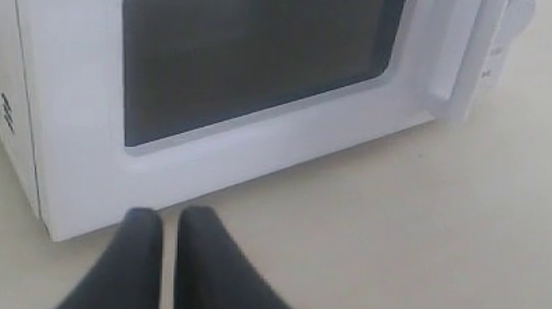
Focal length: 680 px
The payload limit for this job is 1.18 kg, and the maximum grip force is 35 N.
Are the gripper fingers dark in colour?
Yes, the gripper fingers are dark in colour.

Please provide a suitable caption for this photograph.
A white microwave rests on a pale surface in front of a dark two-fingered gripper.

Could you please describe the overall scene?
A white microwave with a dark door window stands on a plain, light-coloured surface, and its upper part is cut off by the edge of the frame. Two dark gripper fingers extend into view from the bottom of the picture. The image is slightly soft and the surroundings are otherwise bare.

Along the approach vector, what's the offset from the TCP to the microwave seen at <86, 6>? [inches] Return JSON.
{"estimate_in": 9.8}

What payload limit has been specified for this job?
The specified payload limit is 1.18 kg.

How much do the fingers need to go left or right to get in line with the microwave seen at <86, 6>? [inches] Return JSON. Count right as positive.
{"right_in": -2.0}

